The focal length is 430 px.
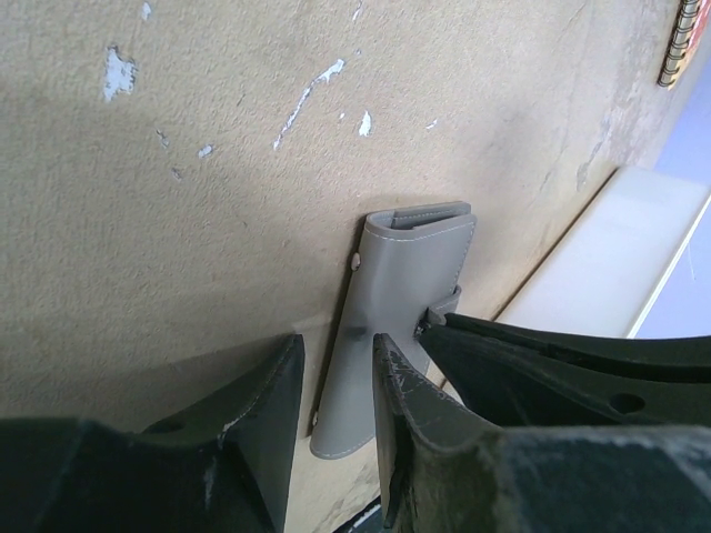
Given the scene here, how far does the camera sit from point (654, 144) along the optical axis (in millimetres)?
525

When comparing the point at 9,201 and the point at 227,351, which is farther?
the point at 227,351

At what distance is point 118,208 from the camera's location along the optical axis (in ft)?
0.29

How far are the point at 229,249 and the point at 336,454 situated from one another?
117 mm

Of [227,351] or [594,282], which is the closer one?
[227,351]

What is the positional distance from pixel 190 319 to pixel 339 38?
0.270 feet

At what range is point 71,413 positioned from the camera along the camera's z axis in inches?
3.89

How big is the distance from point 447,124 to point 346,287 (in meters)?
0.07

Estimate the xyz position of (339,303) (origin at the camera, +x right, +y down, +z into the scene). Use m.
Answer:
(-0.008, 0.012, 0.162)

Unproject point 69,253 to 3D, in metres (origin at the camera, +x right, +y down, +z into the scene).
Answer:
(-0.057, -0.003, 0.084)

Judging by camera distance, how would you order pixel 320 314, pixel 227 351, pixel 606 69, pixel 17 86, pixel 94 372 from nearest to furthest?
pixel 17 86
pixel 94 372
pixel 227 351
pixel 320 314
pixel 606 69

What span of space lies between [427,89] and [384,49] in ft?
0.09

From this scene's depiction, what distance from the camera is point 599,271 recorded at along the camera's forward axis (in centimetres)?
32.8

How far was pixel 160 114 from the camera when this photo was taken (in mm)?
86

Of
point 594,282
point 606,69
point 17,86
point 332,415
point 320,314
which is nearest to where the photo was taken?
point 17,86

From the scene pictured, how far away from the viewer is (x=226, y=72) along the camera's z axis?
3.63 inches

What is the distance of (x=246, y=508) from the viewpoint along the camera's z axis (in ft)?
0.23

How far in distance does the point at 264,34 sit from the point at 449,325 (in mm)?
133

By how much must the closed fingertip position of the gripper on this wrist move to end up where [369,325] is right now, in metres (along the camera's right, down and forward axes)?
(0.011, -0.004, 0.013)

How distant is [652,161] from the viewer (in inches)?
22.52

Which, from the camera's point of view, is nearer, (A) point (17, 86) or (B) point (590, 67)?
(A) point (17, 86)

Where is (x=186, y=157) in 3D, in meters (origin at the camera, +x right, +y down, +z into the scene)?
(-0.038, -0.025, 0.094)

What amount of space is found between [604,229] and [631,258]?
1.48 inches

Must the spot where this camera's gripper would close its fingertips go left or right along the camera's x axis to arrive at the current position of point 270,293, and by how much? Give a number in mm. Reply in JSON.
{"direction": "left", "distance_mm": 19}

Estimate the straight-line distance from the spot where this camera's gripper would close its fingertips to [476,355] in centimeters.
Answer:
5.6

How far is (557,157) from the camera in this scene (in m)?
0.28

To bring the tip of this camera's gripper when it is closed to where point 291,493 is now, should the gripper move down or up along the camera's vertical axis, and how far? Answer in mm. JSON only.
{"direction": "down", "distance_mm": 79}
